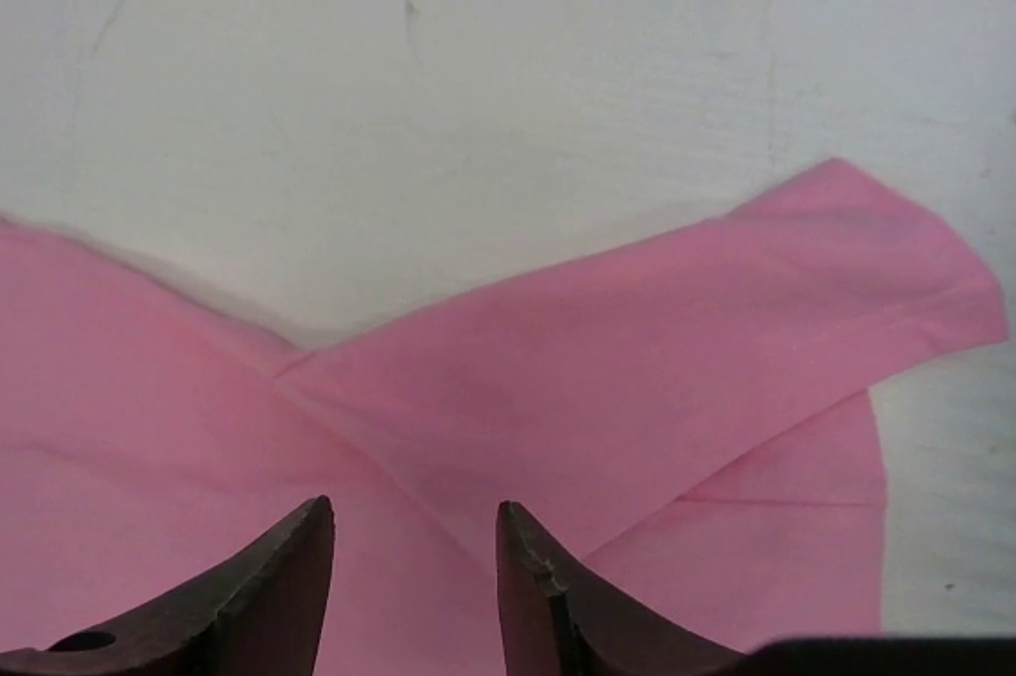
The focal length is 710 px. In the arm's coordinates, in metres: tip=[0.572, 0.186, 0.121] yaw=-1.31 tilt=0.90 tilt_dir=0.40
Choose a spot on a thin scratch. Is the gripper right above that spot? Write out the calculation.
Thin scratch: at (101, 27)
Spot straight below the gripper: (472, 490)
Error right in the image ≈ -0.138 m
Error up in the image ≈ 0.168 m
Image right, in the arm's axes = (cos(yaw), sin(yaw)) = (cos(-1.31), sin(-1.31)) = (0.258, -0.966)
Image up, in the arm's axes = (-sin(yaw), cos(yaw)) = (0.966, 0.258)
Move = error right × image right + error up × image up = -0.138 × (0.258, -0.966) + 0.168 × (0.966, 0.258) = (0.127, 0.177) m
Goal = tip + move = (0.572, 0.186) + (0.127, 0.177) = (0.699, 0.363) m
Length of the move = √(0.127² + 0.177²) = 0.218 m
Lined up (within 0.02 m)? 0.218 ≥ 0.02, so no
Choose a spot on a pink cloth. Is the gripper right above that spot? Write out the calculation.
Pink cloth: at (85, 438)
Spot straight below the gripper: (472, 490)
Error right in the image ≈ -0.149 m
Error up in the image ≈ 0.017 m
Image right, in the arm's axes = (cos(yaw), sin(yaw)) = (cos(-1.31), sin(-1.31)) = (0.258, -0.966)
Image up, in the arm's axes = (-sin(yaw), cos(yaw)) = (0.966, 0.258)
Move = error right × image right + error up × image up = -0.149 × (0.258, -0.966) + 0.017 × (0.966, 0.258) = (-0.022, 0.148) m
Goal = tip + move = (0.572, 0.186) + (-0.022, 0.148) = (0.550, 0.334) m
Length of the move = √((-0.022)² + 0.148²) = 0.150 m
Lined up (within 0.02 m)? 0.150 ≥ 0.02, so no
